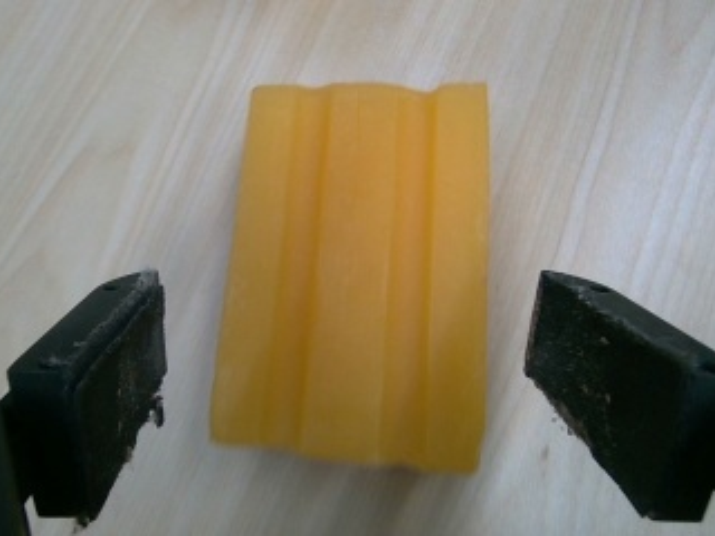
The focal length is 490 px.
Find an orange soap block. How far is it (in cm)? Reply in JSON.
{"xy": [351, 365], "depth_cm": 12.6}
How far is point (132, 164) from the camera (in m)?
0.187
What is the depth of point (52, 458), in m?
0.066
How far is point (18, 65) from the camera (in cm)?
20.7
